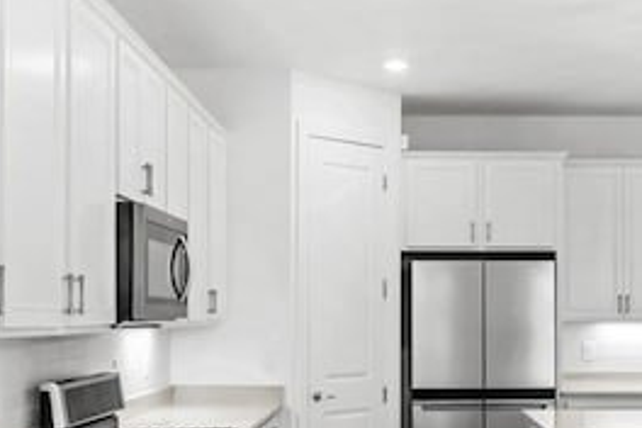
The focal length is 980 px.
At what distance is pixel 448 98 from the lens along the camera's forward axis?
6.06 meters

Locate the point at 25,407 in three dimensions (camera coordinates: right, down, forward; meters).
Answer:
(-0.99, 0.66, 3.39)

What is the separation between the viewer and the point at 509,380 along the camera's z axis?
224 inches

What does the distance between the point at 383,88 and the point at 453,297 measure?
1290 millimetres

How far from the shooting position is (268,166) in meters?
5.40

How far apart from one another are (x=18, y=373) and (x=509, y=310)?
3.22 m

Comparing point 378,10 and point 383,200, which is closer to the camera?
point 378,10

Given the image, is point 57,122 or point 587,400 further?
point 587,400

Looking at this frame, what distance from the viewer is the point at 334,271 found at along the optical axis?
18.1 ft

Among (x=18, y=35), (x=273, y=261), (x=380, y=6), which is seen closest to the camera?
(x=18, y=35)

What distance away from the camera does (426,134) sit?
6.54 meters

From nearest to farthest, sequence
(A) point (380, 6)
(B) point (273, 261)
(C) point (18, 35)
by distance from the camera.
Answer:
1. (C) point (18, 35)
2. (A) point (380, 6)
3. (B) point (273, 261)

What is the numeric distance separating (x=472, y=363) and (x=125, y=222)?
2986 mm

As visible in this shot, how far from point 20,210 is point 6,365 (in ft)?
3.04

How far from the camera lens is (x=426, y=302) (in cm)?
580

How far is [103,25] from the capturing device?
3.23 metres

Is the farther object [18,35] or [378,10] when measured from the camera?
[378,10]

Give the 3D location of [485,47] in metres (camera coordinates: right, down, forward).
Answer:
(0.82, -0.82, 4.91)

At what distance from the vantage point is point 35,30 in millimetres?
2657

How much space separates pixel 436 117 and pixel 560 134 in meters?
0.84

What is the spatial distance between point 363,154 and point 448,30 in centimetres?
126

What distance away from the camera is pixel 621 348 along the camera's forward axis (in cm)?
634

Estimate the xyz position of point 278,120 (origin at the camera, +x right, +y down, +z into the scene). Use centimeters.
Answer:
(-22, -49, 541)
